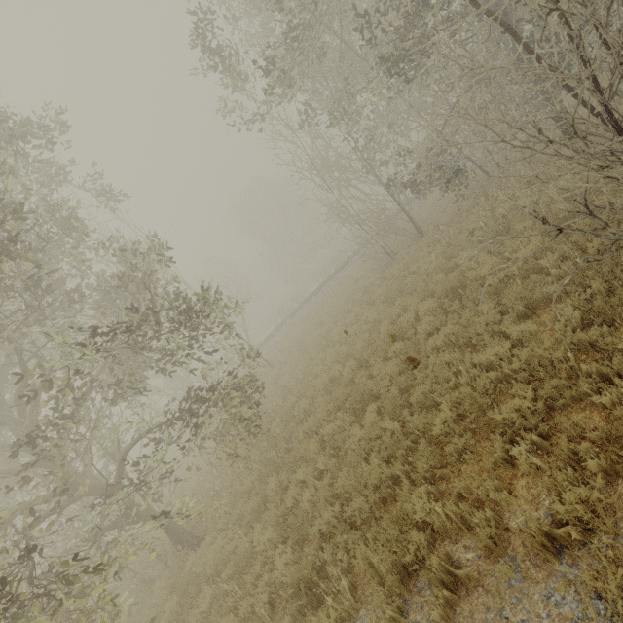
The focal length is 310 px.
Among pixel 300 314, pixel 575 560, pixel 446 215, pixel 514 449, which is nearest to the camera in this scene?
pixel 575 560

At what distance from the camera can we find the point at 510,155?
46.8 ft

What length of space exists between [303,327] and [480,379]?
55.6ft

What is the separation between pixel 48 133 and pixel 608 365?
469 inches

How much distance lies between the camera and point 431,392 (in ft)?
22.9

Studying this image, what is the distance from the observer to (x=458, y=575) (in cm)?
375

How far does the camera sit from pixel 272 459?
1036cm

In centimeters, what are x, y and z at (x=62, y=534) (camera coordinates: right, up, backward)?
(-804, -722, -1007)

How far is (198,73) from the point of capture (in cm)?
930

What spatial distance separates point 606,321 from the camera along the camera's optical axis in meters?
4.93

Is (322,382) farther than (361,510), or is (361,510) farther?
(322,382)

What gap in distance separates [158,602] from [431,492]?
8304mm

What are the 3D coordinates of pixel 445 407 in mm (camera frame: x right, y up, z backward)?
(2417, -1731, -5625)

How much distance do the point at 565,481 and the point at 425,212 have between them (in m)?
19.2

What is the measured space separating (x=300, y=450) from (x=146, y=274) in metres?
6.25

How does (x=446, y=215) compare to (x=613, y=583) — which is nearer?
(x=613, y=583)

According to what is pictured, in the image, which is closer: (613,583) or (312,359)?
(613,583)

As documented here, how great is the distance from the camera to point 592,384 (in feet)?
14.4

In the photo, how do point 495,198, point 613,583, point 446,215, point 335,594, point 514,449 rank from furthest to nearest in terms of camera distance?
point 446,215 > point 495,198 > point 335,594 > point 514,449 > point 613,583

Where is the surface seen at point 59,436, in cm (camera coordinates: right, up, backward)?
(-523, -260, -647)
